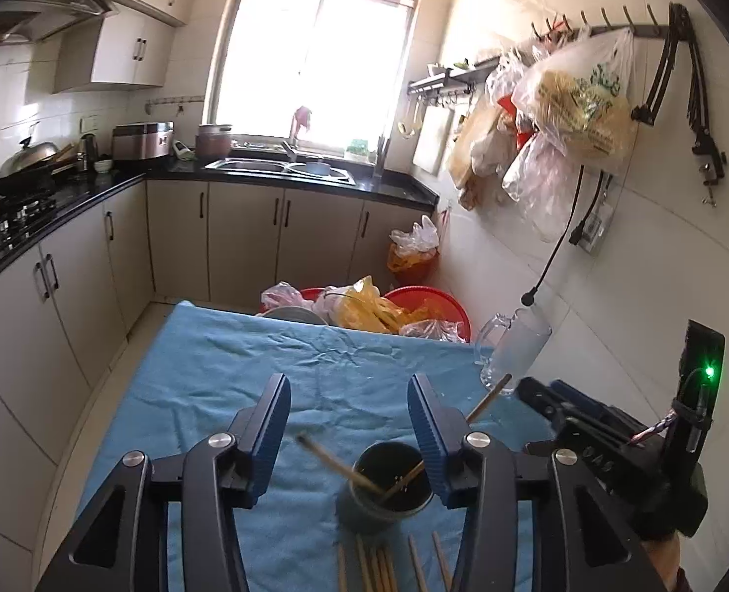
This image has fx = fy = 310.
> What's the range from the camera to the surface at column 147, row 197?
118.1 cm
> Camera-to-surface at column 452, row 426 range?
9.0 cm
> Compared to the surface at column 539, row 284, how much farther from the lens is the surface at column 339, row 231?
75.1 cm
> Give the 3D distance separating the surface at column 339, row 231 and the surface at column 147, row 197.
100.5 cm
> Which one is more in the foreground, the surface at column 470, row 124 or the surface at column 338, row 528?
the surface at column 338, row 528
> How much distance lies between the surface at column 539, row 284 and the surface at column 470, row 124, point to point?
67.2 cm
